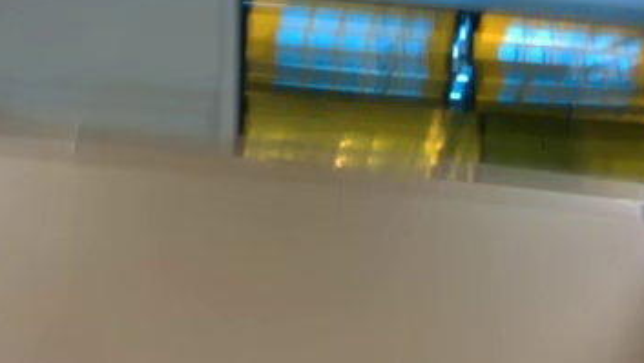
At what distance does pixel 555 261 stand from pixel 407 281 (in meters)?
0.229

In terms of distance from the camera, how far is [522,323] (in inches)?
32.90

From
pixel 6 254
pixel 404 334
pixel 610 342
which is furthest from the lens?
pixel 610 342

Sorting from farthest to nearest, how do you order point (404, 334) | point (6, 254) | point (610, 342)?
point (610, 342)
point (404, 334)
point (6, 254)

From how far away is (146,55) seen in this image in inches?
60.70

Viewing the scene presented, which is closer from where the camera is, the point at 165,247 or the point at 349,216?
the point at 165,247

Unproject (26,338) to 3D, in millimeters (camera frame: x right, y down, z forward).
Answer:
(-356, 188, 669)

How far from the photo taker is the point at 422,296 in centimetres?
81.1

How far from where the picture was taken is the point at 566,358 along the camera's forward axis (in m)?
0.837

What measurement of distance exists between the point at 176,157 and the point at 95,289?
0.664 feet

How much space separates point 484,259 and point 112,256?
508 mm

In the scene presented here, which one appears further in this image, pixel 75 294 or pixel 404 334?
pixel 404 334

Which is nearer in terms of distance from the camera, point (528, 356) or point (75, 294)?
point (75, 294)

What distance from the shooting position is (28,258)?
69.6 centimetres

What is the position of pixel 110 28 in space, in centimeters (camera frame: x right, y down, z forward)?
(-56.0, -40.5, 154.1)

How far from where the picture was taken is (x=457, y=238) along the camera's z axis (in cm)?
85.1

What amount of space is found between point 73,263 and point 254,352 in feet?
0.832

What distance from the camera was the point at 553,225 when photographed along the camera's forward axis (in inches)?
35.30

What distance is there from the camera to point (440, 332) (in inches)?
31.52

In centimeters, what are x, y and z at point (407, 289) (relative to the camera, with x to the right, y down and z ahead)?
(11.4, 14.6, 80.9)

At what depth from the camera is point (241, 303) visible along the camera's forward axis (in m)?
0.748

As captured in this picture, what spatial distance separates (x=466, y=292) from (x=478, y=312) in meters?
0.032

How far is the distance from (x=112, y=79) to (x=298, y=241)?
0.950m
